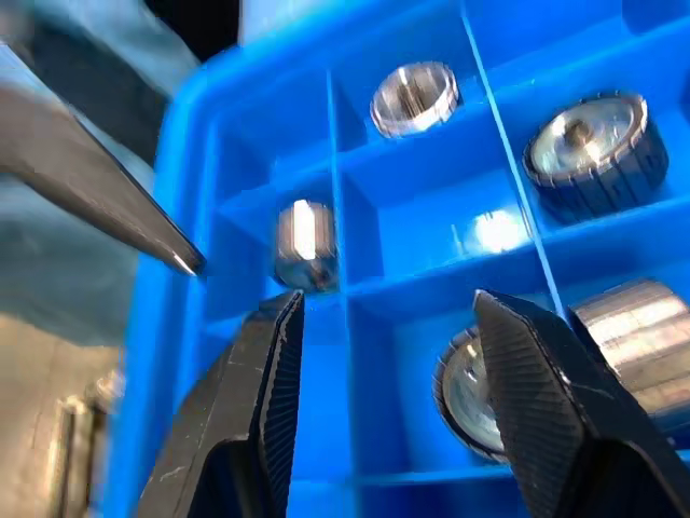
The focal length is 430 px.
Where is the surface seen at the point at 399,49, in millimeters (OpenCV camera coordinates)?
(23, -84, 168)

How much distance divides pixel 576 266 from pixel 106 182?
119mm

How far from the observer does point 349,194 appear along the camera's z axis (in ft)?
0.507

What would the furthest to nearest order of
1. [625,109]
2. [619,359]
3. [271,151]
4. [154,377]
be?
1. [271,151]
2. [154,377]
3. [625,109]
4. [619,359]

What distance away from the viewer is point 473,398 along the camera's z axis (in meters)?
0.111

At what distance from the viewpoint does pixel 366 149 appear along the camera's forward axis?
0.148 metres

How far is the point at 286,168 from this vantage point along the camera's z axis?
0.212 metres

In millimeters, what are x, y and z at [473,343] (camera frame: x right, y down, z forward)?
(35, 22, 112)

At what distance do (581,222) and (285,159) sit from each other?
13.9cm

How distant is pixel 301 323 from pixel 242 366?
2.8 centimetres

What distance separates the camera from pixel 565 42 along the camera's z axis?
0.164 m

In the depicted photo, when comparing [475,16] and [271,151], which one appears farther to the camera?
[271,151]

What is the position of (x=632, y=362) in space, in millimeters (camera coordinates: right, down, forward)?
(63, 22, 91)

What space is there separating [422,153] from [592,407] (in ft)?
0.347

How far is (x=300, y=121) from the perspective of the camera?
19.7 cm

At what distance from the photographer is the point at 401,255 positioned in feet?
0.539

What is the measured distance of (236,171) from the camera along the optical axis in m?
0.195

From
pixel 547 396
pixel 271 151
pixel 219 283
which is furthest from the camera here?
pixel 271 151

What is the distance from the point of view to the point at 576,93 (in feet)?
0.428

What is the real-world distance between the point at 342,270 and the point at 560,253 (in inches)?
2.44

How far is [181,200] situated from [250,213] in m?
0.028

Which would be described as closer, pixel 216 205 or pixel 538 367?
pixel 538 367

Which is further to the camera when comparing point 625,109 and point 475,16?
point 475,16
